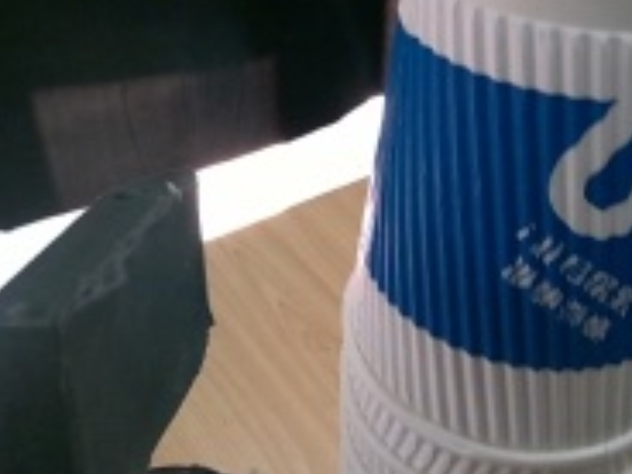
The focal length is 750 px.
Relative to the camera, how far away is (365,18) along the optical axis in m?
1.581

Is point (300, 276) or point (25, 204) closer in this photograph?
point (300, 276)

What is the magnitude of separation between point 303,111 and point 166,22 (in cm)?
37.6

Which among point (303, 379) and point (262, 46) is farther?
point (262, 46)

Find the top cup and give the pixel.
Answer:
(551,204)

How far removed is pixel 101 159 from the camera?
1413 mm

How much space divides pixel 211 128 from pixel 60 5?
36.9 centimetres

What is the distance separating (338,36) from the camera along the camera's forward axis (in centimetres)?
155.7

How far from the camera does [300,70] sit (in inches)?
60.75

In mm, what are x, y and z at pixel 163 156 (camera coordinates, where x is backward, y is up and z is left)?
(-1465, 157, 285)

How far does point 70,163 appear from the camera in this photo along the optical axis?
4.561ft

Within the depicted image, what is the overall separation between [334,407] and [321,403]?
1.0cm

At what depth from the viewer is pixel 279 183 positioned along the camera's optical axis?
1.616 m

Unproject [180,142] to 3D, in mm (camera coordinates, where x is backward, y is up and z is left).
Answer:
(-1470, 184, 255)

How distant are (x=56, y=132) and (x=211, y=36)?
0.316 m

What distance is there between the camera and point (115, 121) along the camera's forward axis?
1.385 meters

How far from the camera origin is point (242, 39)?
142.5 centimetres

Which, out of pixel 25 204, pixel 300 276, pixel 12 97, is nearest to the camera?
pixel 300 276
